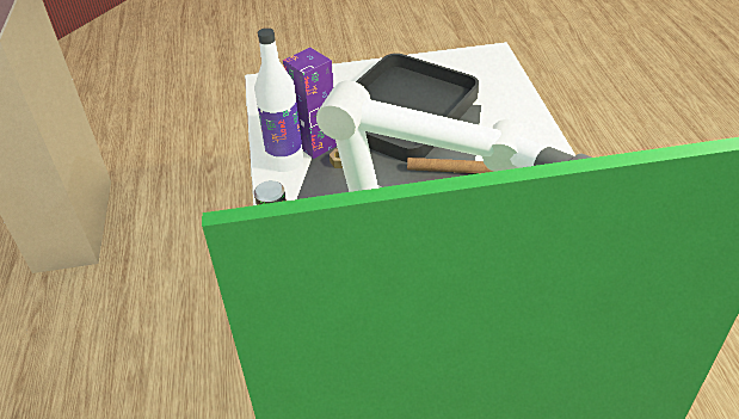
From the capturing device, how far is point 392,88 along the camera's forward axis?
5.363 feet

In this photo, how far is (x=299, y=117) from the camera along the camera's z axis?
1.42 meters

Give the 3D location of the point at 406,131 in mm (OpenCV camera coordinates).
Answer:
(55, -116, 1049)

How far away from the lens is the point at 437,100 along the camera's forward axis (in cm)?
159.4

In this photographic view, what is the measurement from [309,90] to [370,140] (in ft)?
0.60

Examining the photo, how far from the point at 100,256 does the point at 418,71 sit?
1.47m

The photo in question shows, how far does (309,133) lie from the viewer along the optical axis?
55.94 inches

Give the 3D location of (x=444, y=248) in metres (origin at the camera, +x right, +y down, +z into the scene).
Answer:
(0.085, 0.044, 0.795)

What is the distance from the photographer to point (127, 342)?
7.400ft

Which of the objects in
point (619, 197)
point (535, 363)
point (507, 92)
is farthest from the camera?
point (507, 92)

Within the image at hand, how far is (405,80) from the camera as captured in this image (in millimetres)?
1657

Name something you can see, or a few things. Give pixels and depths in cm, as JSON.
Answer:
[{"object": "box", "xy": [311, 97], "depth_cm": 136.6}, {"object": "bottle", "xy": [277, 109], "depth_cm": 133.1}]

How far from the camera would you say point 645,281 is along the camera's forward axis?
90.1 cm

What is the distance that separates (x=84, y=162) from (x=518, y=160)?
187.0cm

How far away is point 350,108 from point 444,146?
0.17 m

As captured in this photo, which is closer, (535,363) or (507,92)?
(535,363)

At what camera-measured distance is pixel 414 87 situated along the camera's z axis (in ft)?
5.36
